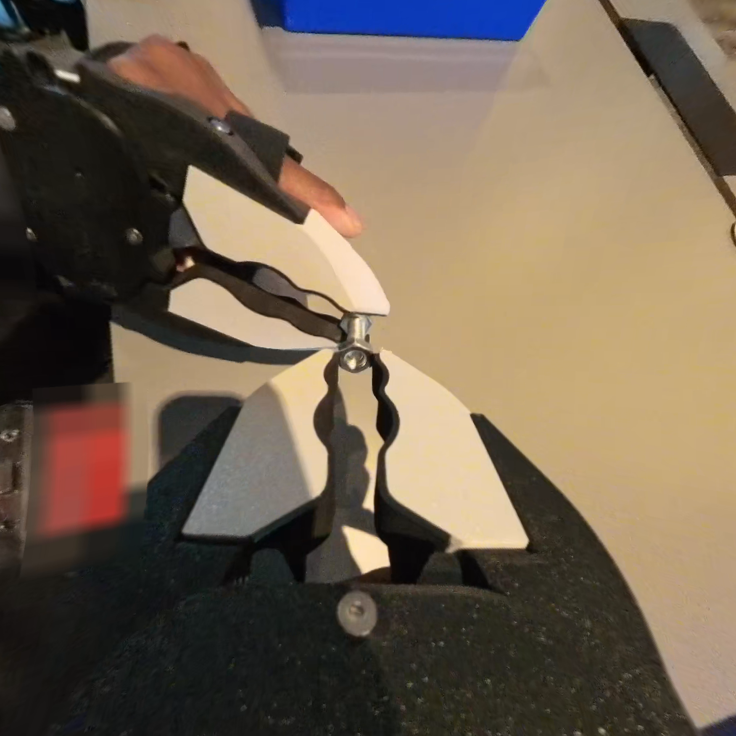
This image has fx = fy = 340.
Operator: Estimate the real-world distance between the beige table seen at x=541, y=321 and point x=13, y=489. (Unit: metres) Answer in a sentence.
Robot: The real-world distance between the beige table seen at x=541, y=321 and point x=13, y=489 is approximately 0.344 m.
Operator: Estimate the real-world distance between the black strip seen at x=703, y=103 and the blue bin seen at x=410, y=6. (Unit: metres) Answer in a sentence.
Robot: The real-world distance between the black strip seen at x=703, y=103 and the blue bin seen at x=410, y=6 is approximately 0.385 m.
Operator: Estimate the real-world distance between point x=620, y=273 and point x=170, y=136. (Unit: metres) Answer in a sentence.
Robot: The real-world distance between point x=620, y=273 and point x=170, y=136 is approximately 0.349 m.
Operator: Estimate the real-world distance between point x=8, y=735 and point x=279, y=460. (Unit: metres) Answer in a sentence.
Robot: The real-world distance between point x=8, y=735 and point x=279, y=460 is approximately 0.050 m.
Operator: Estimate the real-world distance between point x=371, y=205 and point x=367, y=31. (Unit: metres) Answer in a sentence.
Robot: The real-world distance between point x=371, y=205 and point x=367, y=31 is approximately 0.202 m.
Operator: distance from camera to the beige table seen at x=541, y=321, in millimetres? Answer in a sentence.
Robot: The beige table seen at x=541, y=321 lies at roughly 272 mm from the camera.
